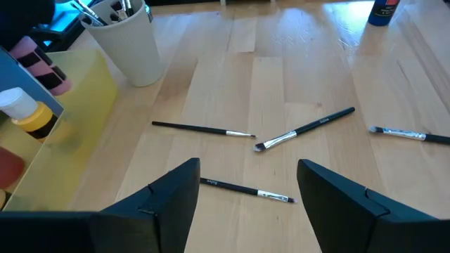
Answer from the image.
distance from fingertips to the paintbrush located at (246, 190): 5.3 in.
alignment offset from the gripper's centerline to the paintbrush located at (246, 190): Right: 0.4 in; down: 3.4 in.
